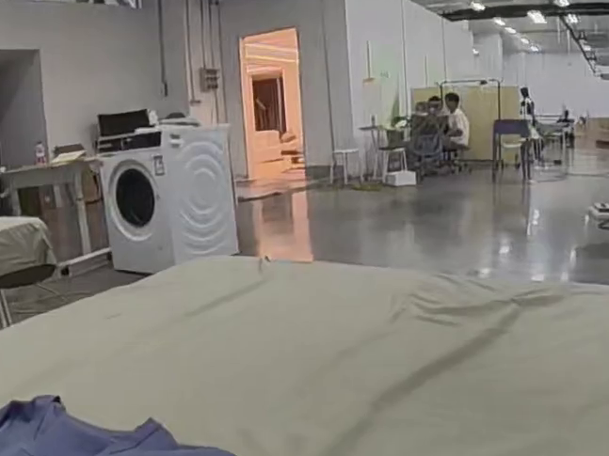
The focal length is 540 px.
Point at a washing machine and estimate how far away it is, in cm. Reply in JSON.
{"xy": [168, 196], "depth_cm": 279.6}
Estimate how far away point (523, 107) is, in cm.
653.2
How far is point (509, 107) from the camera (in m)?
6.575
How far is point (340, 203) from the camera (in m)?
5.722
